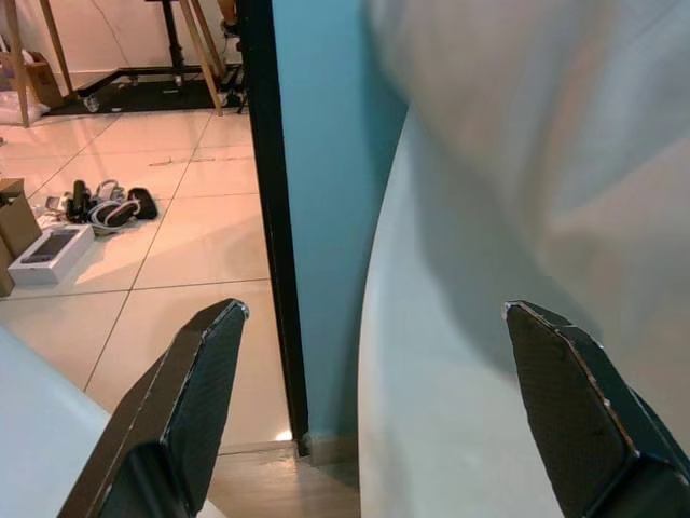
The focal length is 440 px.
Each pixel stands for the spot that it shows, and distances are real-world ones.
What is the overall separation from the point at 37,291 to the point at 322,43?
44.17 inches

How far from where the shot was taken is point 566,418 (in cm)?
8.1

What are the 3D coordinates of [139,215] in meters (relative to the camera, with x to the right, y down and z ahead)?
(-0.673, -0.137, 1.414)

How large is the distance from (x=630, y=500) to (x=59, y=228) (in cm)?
153.5

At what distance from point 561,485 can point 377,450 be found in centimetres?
24.4

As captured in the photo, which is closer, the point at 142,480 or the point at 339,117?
the point at 142,480

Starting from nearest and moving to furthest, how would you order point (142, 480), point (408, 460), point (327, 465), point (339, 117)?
1. point (142, 480)
2. point (408, 460)
3. point (339, 117)
4. point (327, 465)

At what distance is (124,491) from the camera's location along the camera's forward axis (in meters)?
0.063

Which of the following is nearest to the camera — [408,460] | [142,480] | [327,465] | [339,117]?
[142,480]

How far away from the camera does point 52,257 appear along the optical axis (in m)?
1.190

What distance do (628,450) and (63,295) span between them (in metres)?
1.326

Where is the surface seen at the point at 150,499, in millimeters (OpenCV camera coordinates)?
(-31, 38, 69)

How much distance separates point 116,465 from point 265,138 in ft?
1.404

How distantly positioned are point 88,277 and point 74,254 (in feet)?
0.363

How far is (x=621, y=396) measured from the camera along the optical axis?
72mm

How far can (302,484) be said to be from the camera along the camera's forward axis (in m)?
0.765

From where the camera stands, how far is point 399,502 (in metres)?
0.289

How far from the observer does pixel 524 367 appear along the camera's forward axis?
105mm

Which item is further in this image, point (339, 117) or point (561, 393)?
point (339, 117)

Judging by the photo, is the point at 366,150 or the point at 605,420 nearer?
the point at 605,420

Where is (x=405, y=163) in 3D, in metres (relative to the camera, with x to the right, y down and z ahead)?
(0.049, -0.080, 0.373)

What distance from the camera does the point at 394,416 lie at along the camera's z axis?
1.085ft

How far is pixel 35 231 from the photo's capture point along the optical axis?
1257mm
